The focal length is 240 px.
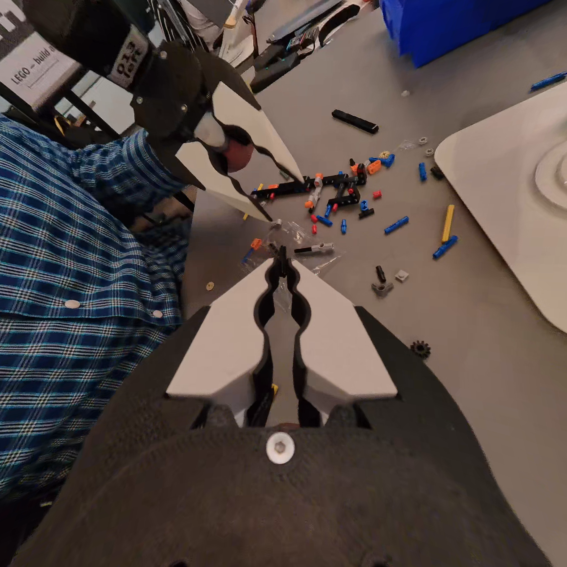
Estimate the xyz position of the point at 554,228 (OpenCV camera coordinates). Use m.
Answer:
(0.196, -0.040, 0.172)

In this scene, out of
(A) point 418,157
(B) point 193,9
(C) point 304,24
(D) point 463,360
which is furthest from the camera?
(B) point 193,9

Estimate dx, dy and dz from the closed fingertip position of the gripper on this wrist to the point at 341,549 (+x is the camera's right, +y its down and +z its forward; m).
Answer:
(0.009, 0.057, -0.115)

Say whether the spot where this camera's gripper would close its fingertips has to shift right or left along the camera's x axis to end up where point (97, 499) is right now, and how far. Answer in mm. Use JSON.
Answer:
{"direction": "left", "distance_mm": 33}

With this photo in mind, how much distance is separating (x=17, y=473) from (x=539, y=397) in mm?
378

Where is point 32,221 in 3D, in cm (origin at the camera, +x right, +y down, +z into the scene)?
(-23.5, -5.8, 22.3)

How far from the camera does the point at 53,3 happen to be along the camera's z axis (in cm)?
12.5

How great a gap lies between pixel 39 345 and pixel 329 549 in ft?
0.866

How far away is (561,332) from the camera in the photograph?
0.488 ft

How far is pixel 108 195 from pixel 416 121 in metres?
0.415

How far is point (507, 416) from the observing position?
144mm

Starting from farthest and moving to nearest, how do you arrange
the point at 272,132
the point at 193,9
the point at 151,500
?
the point at 193,9
the point at 272,132
the point at 151,500

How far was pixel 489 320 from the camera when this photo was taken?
168mm

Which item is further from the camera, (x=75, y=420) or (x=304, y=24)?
(x=304, y=24)

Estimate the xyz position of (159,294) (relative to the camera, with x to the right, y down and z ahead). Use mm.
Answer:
(-155, 13, 297)

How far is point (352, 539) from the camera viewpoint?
0.039m

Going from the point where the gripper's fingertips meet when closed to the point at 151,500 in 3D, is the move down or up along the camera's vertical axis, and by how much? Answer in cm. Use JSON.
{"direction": "down", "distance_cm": 5.3}

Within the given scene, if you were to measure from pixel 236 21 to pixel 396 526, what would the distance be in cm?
106.9

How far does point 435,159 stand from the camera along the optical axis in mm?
247

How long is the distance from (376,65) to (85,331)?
1.778ft

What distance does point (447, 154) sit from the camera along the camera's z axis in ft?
0.795

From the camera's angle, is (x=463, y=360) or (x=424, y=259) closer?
(x=463, y=360)

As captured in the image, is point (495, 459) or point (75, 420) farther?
point (75, 420)

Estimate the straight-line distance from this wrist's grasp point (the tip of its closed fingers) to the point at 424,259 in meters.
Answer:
0.136

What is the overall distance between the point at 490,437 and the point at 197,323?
183mm

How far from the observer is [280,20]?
81.5cm

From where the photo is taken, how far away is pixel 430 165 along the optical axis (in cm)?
25.1
